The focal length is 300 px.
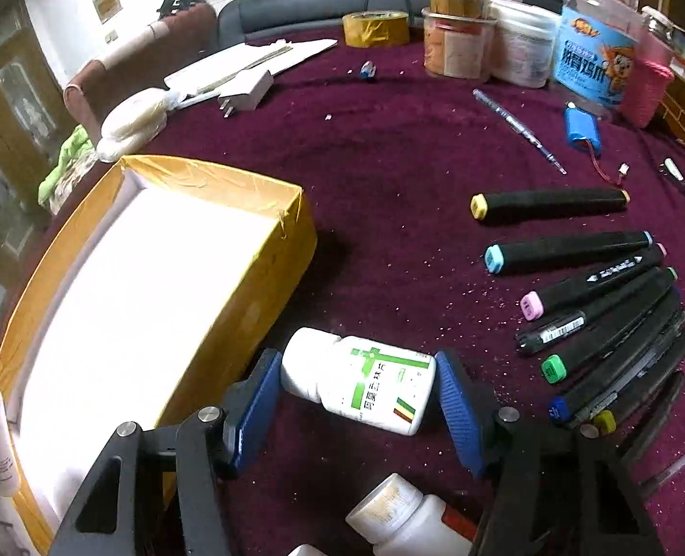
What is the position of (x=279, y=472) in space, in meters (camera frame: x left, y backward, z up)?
(0.029, -0.112, -0.088)

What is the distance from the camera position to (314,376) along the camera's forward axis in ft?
0.35

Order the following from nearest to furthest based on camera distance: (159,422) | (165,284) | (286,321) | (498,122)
(159,422)
(286,321)
(165,284)
(498,122)

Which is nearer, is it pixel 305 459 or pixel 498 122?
pixel 305 459

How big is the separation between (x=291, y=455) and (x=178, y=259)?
0.14 meters

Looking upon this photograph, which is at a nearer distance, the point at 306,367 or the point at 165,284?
the point at 306,367

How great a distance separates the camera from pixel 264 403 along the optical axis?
9.2 cm

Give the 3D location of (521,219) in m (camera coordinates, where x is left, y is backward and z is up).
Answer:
(-0.111, -0.159, 0.037)

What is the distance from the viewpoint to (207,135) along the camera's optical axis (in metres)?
0.27

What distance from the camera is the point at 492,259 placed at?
13.9 centimetres

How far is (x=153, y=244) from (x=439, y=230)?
201 mm

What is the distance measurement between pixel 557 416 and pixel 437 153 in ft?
0.61

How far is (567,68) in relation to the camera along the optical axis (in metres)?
0.19

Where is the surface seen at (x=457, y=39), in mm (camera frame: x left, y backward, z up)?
(-113, -215, 245)

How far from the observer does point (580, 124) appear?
0.18 meters

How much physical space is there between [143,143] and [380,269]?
35.9cm

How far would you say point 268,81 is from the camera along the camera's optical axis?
0.29 m

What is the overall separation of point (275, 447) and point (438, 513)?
0.08m

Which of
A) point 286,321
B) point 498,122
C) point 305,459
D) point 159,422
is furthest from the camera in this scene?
point 498,122

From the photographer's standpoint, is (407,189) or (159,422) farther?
(407,189)

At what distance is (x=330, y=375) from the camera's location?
10.4cm

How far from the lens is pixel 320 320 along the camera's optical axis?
0.15 metres

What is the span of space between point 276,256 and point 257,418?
0.238 feet
